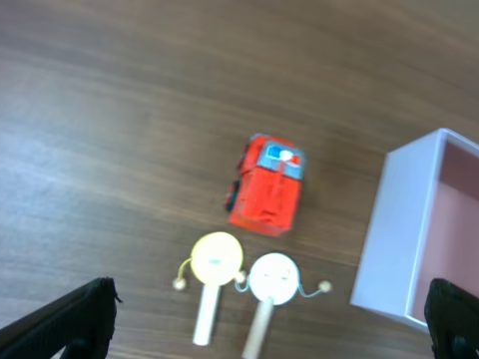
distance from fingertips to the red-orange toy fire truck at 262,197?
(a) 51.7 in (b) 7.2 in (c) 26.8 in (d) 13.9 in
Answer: (b)
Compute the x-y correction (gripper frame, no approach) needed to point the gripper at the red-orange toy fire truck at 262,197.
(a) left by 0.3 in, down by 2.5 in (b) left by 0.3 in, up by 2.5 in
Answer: (a)
